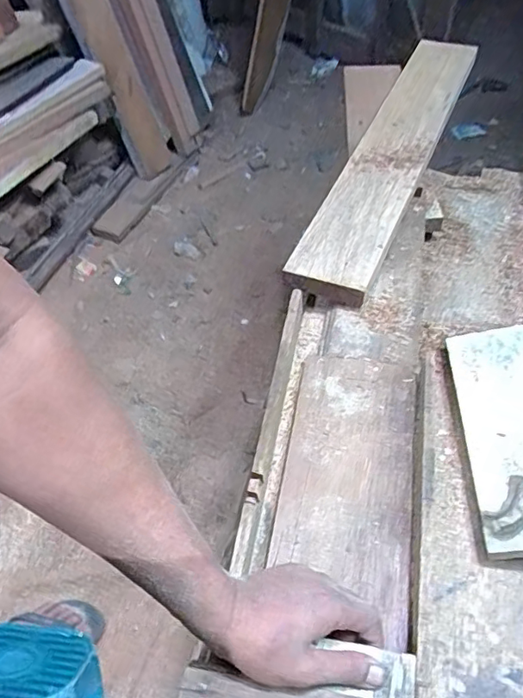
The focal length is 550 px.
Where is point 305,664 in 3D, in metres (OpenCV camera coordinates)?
(0.031, 0.220, 0.368)

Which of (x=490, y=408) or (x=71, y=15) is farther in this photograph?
(x=71, y=15)

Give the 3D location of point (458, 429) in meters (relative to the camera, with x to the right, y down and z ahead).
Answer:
(0.236, 0.097, 0.651)

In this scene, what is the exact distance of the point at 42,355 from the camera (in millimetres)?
311

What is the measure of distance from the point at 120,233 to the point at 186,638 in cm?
124.4

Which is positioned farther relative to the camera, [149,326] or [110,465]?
[149,326]

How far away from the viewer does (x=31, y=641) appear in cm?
26.8

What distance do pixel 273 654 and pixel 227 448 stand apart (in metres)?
0.995

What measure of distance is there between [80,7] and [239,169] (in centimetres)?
65.5

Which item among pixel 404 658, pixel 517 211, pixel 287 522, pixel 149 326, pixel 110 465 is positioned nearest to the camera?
pixel 110 465

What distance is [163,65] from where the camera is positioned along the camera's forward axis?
1.946 meters

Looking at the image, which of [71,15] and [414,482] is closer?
[414,482]

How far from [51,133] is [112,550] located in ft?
5.055

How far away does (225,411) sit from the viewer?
55.70 inches

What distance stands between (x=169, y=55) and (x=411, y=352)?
1696 mm

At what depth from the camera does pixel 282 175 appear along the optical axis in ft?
6.557

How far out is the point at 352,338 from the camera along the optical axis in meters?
0.661

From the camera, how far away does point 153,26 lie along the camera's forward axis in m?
1.822

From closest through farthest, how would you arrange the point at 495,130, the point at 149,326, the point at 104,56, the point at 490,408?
the point at 490,408 < the point at 149,326 < the point at 104,56 < the point at 495,130

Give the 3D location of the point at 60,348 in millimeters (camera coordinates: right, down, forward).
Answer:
(-113, 0, 317)

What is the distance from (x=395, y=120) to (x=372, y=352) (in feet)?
1.567

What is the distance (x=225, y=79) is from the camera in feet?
8.253

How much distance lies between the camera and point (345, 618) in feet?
1.268
